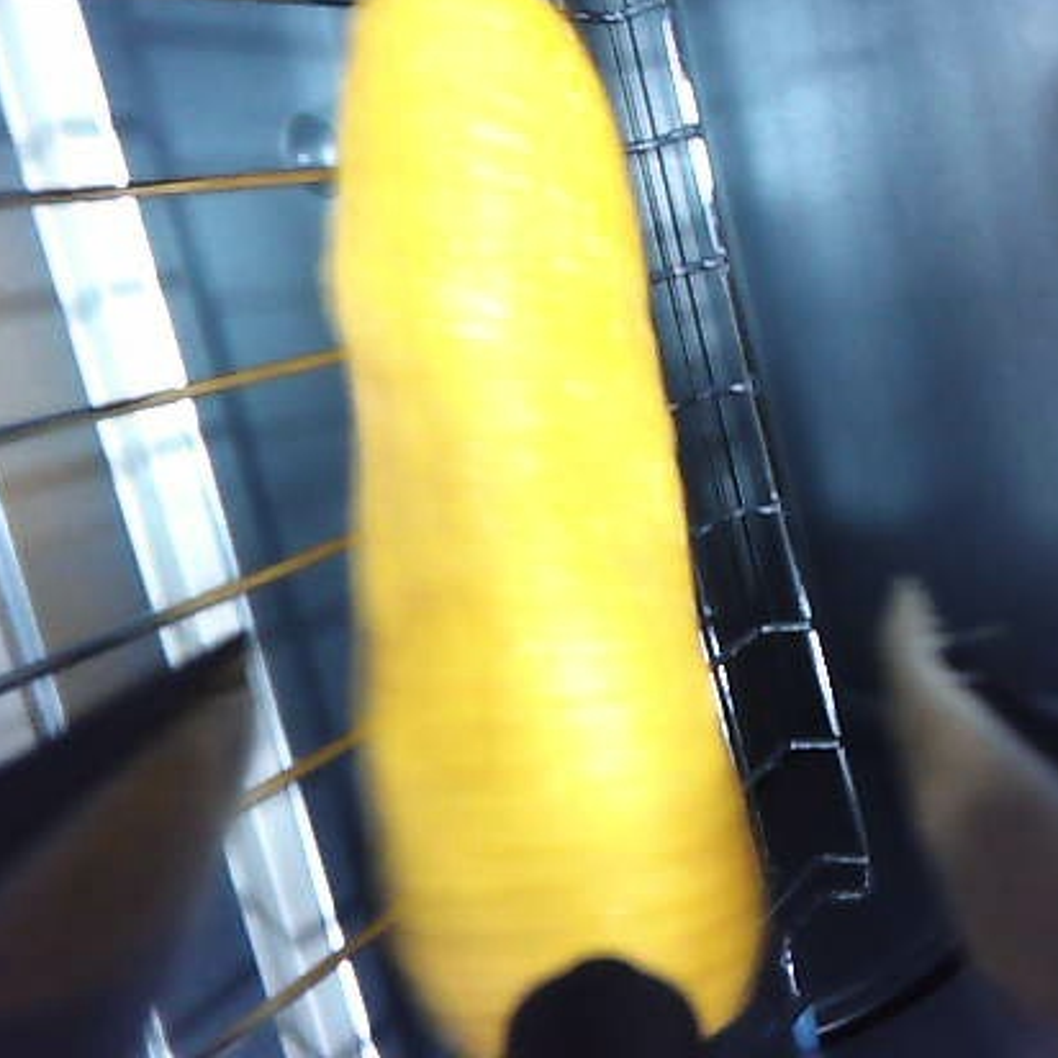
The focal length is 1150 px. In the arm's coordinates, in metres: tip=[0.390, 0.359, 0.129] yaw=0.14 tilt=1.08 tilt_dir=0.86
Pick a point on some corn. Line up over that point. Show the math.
Corn: pixel (527, 599)
Where the gripper would land: (584, 661)
Gap right in the image ≈ -0.013 m
Gap up in the image ≈ 0.006 m
Image right, in the arm's axes = (cos(yaw), sin(yaw)) = (cos(0.14), sin(0.14)) = (0.990, 0.140)
Image up, in the arm's axes = (-sin(yaw), cos(yaw)) = (-0.140, 0.990)
Move = gap right * image right + gap up * image up = -0.013 * (0.990, 0.140) + 0.006 * (-0.140, 0.990) = (-0.014, 0.004) m
New position = tip + move = (0.390, 0.359) + (-0.014, 0.004) = (0.376, 0.363) m
Length of the move = sqrt((-0.014)^2 + 0.004^2) = 0.015 m
Lined up before the move (within 0.02 m)? 0.015 < 0.02, so yes
